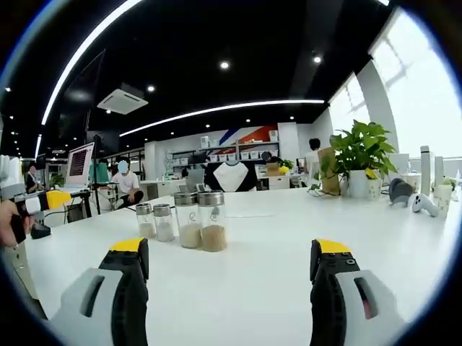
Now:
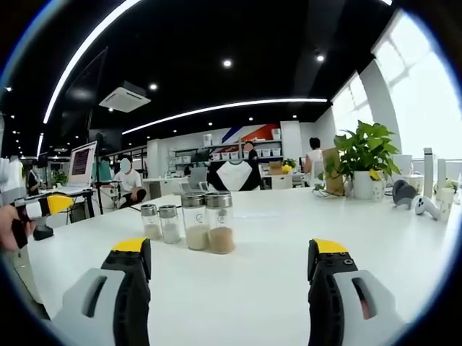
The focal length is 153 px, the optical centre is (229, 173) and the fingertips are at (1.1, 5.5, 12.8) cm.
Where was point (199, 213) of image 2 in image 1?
[192, 211]
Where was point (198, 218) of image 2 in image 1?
[192, 217]
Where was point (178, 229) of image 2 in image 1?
[172, 228]
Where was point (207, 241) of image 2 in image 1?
[200, 238]
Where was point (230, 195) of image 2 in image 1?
[222, 193]
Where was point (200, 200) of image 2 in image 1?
[192, 199]
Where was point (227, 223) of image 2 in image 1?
[220, 221]
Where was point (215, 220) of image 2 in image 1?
[208, 218]
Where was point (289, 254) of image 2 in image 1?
[283, 253]
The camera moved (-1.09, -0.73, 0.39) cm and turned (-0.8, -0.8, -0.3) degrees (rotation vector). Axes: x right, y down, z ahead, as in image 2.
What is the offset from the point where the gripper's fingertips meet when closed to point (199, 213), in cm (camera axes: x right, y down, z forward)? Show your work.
In image 1: (192, 211)
Lens distortion: small
Corrected for the turn = (192, 211) rotated by (0.8, 0.8, 0.3) degrees = (194, 208)
Parallax in x = 194 - 199 = -5 px, too small to triangulate
Estimated depth ~ 29.2 cm
Right of the camera ~ -6.0 cm
Down from the camera ~ 8.0 cm
From the fingertips = (right, down, depth) - fingertips = (-6.0, 8.0, 29.2) - (1.1, 5.5, 12.8) = (-7.1, 2.5, 16.4) cm
Between the fingers? no
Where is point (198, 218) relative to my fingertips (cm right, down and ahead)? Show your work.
In image 1: (192, 217)
Lens distortion: small
Corrected for the turn = (192, 217) rotated by (0.8, 0.8, 0.3) degrees = (194, 214)
Parallax in x = 194 - 198 = -4 px, too small to triangulate
Estimated depth ~ 29.1 cm
Right of the camera ~ -6.2 cm
Down from the camera ~ 9.1 cm
From the fingertips = (right, down, depth) - fingertips = (-6.2, 9.1, 29.1) - (1.1, 5.5, 12.8) = (-7.3, 3.6, 16.3) cm
Between the fingers? no
